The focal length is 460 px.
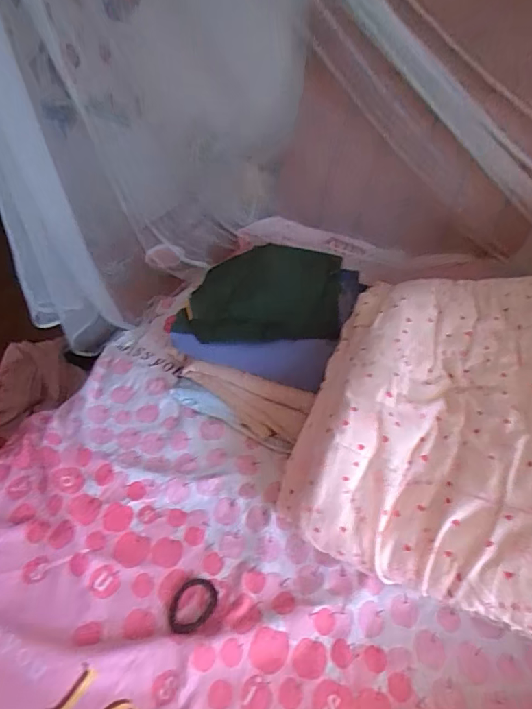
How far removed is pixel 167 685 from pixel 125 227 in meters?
0.899

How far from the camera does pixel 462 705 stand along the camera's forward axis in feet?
1.660

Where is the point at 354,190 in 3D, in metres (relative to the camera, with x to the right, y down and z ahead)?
(0.220, -0.408, 1.148)

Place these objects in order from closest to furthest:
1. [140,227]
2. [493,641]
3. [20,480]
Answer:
[493,641] < [20,480] < [140,227]

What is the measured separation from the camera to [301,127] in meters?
1.005

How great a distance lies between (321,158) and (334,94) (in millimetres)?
259

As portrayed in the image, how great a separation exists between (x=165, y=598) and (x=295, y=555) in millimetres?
173

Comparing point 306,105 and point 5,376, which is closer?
point 306,105

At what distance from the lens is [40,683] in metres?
0.511

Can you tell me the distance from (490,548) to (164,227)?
899 mm

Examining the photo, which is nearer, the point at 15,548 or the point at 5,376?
the point at 15,548

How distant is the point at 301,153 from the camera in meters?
1.101

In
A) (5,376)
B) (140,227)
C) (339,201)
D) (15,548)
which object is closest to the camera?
(15,548)

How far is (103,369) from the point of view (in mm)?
857

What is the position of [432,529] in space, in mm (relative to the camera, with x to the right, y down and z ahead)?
(175, 183, 483)

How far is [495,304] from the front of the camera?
0.632 m

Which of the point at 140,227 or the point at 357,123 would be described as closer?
the point at 357,123

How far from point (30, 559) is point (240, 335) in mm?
432

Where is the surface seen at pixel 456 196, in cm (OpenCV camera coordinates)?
(44.5, -36.8, 107.2)

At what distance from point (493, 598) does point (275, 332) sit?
466mm

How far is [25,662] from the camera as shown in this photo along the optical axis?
0.523 metres

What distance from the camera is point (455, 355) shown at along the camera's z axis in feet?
1.992

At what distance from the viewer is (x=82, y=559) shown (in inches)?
23.78
